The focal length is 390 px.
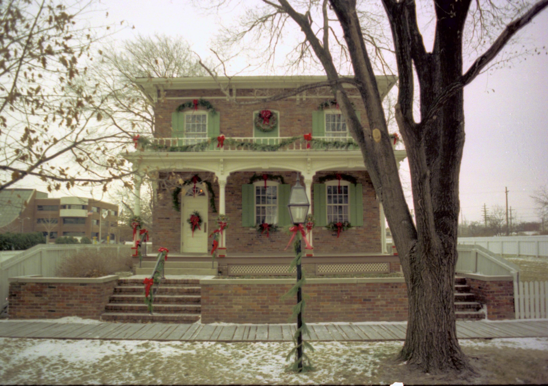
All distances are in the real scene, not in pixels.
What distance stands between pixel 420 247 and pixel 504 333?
12.1 feet

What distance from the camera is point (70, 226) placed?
57281mm

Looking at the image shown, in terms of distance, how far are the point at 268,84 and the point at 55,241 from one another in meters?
22.3

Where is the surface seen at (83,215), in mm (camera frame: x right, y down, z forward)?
(-28201, 3311, 57594)

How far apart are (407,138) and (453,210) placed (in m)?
1.28

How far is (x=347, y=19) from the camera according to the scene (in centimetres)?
594

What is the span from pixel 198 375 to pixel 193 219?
369 inches

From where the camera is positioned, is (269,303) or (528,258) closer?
(269,303)

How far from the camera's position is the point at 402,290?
841 centimetres

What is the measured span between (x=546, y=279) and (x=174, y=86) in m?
13.8

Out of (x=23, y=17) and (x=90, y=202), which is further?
(x=90, y=202)

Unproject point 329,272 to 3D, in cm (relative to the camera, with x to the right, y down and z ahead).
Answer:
(166, 237, 1166)

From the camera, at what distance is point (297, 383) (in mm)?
4820

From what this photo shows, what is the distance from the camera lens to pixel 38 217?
5475 centimetres

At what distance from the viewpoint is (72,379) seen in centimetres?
510

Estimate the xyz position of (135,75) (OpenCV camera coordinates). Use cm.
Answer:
(-753, -637, 2120)

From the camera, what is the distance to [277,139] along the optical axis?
14242mm

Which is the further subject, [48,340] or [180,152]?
[180,152]

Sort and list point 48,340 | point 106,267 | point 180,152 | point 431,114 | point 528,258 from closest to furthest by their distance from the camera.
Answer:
point 431,114, point 48,340, point 106,267, point 180,152, point 528,258

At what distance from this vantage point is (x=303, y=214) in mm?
5746

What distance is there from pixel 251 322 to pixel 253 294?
59 cm

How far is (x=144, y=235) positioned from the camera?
1234 cm

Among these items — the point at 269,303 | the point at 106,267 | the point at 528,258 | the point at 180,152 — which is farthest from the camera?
the point at 528,258
